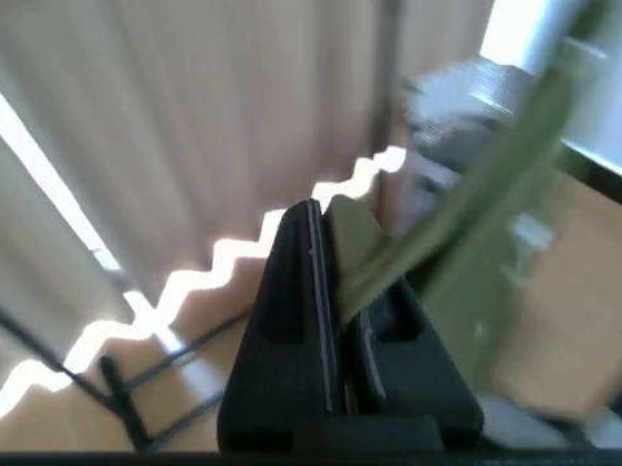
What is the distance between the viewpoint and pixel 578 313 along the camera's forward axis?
3.689 ft

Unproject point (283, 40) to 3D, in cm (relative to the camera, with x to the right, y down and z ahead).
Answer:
(-5.9, -39.9, 86.6)

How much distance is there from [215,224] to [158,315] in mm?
315

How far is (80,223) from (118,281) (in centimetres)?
20.5

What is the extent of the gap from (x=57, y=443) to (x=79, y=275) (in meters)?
0.44

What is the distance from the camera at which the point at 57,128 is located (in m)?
0.69

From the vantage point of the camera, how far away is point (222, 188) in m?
1.01

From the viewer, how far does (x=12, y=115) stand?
0.64m

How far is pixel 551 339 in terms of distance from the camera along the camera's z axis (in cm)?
108.3

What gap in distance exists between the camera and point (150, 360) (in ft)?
3.61

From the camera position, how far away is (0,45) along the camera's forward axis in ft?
1.89

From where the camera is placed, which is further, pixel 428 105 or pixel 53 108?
pixel 428 105

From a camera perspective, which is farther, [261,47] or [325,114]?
[325,114]

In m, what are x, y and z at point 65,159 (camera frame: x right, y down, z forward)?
(-0.441, -0.132, 0.731)

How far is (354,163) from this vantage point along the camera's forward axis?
128.4 centimetres

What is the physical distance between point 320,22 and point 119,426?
41.32 inches

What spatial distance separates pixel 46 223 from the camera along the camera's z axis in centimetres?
78.2

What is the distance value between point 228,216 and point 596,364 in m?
0.98

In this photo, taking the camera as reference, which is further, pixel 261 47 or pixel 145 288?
pixel 145 288

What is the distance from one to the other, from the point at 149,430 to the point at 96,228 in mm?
509

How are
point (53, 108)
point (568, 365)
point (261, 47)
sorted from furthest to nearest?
1. point (568, 365)
2. point (261, 47)
3. point (53, 108)

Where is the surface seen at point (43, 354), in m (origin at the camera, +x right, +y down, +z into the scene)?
(-0.447, 0.202, 0.677)

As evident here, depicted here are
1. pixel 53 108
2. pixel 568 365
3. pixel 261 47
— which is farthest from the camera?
pixel 568 365
